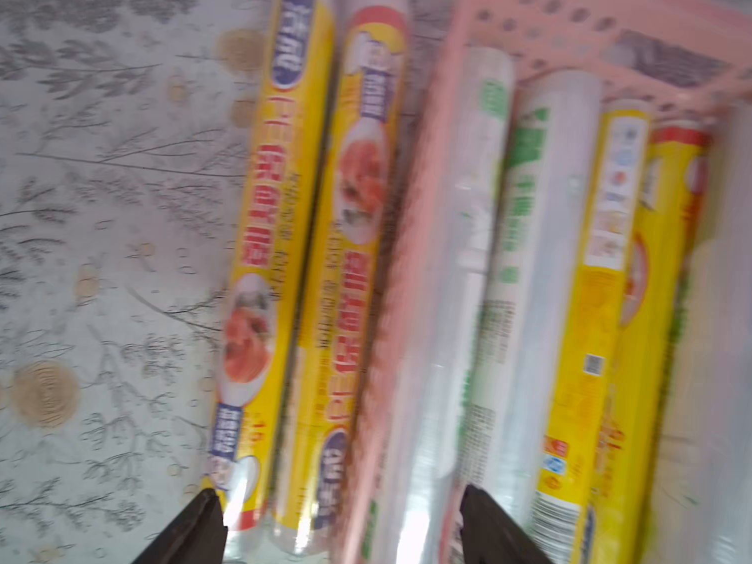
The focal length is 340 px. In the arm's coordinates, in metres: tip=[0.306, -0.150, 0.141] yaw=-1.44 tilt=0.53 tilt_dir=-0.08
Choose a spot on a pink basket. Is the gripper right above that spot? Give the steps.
Pink basket: at (680, 53)
Going straight down, the gripper lands at: (328, 416)
Error right in the image ≈ 0.189 m
Error up in the image ≈ 0.184 m
Image right, in the arm's axes = (cos(yaw), sin(yaw)) = (cos(-1.44), sin(-1.44)) = (0.130, -0.991)
Image up, in the arm's axes = (-sin(yaw), cos(yaw)) = (0.991, 0.130)
Move = error right × image right + error up × image up = 0.189 × (0.130, -0.991) + 0.184 × (0.991, 0.130) = (0.207, -0.163) m
Target = tip + move = (0.306, -0.150) + (0.207, -0.163) = (0.513, -0.313) m
Length of the move = √(0.207² + (-0.163)²) = 0.263 m
Lined up (within 0.02 m)? 0.263 ≥ 0.02, so no
